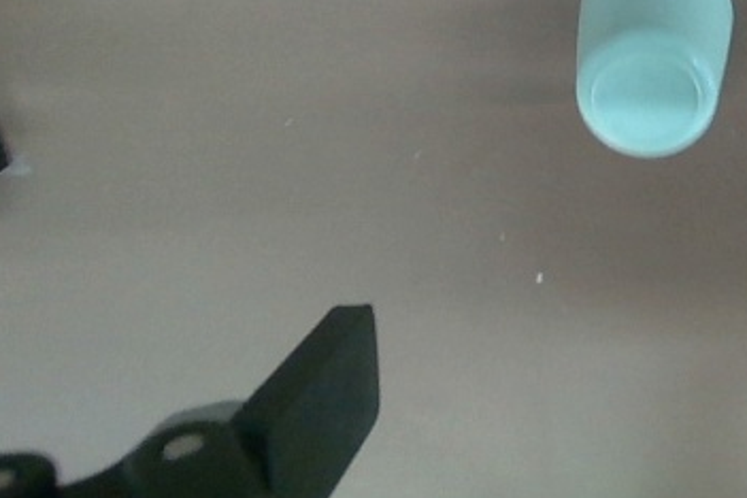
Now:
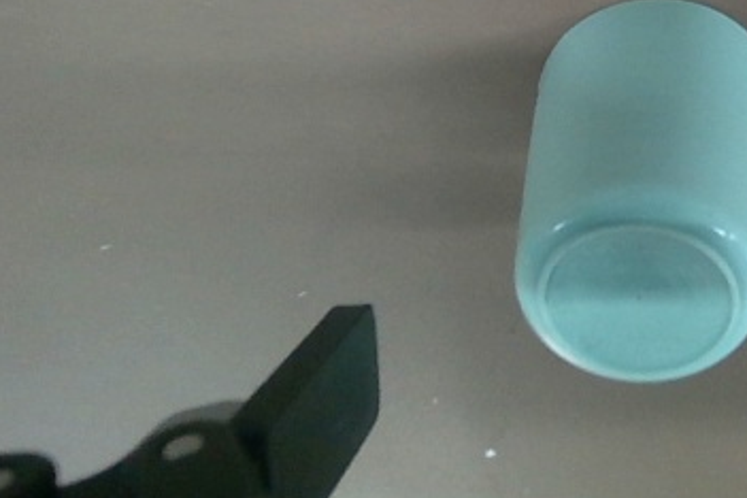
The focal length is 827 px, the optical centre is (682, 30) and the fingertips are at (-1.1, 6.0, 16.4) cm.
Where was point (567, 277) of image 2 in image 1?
[606, 85]
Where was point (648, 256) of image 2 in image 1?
[652, 74]
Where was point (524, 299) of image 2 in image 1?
[581, 100]
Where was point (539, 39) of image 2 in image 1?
out of view
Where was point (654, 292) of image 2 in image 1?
[655, 96]
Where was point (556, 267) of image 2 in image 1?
[601, 78]
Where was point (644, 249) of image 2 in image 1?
[650, 70]
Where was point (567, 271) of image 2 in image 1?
[607, 81]
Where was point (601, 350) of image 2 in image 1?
[625, 132]
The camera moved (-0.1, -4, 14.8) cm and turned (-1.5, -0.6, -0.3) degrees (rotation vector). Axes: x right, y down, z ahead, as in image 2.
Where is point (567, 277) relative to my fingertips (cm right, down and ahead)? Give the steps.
In image 1: (606, 85)
Lens distortion: small
With the camera's turn undone = (606, 85) rotated by (1.5, 0.6, 0.3) degrees = (615, 63)
Parallax in y = 63 - 277 = -214 px
Pixels from centre = 63 - 30 = 33 px
Depth = (focal length · move down - pixels from centre · move ahead) / parallax = (827 · (-4) - 33 · 14.8) / (-214) = (-3308 - 488.4) / (-214) = -3796.4 / (-214) = 17.7 cm
Right of the camera = (x - centre x) · depth / focal length = (567 - 682) · 17.7 / 827 = -2.5 cm
Down from the camera = (y - centre y) · depth / focal length = (277 - 30) · 17.7 / 827 = 5.3 cm
Offset = (right, down, depth) - fingertips = (-2.5, 5.3, 17.7) - (-1.1, 6.0, 16.4) = (-1.4, -0.7, 1.3) cm
Would the fingertips close on that exact spot? maybe
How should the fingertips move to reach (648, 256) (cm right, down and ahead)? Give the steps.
In image 1: (652, 74)
Lens distortion: small
With the camera's turn undone = (652, 74) rotated by (1.5, 0.6, 0.3) degrees = (661, 52)
Parallax in y = 52 - 256 = -204 px
Pixels from centre = 52 - 30 = 22 px
Depth = (focal length · move down - pixels from centre · move ahead) / parallax = (827 · (-4) - 22 · 14.8) / (-204) = (-3308 - 325.6) / (-204) = -3633.6 / (-204) = 17.8 cm
Right of the camera = (x - centre x) · depth / focal length = (648 - 682) · 17.8 / 827 = -0.7 cm
Down from the camera = (y - centre y) · depth / focal length = (256 - 30) · 17.8 / 827 = 4.9 cm
Offset = (right, down, depth) - fingertips = (-0.7, 4.9, 17.8) - (-1.1, 6.0, 16.4) = (0.4, -1.1, 1.4) cm
Would the fingertips close on that exact spot? no
